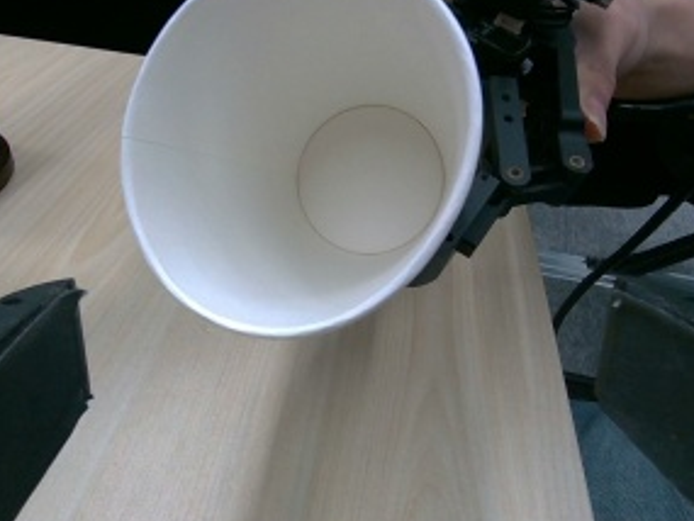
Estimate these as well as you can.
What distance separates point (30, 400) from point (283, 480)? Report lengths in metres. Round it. Estimated: 0.15 m.
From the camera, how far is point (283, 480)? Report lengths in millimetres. It's roughly 203 mm from the lens.
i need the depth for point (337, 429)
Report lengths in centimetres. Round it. It's roughly 22 cm from the lens.
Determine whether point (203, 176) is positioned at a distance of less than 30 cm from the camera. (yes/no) yes
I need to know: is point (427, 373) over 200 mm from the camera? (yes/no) yes
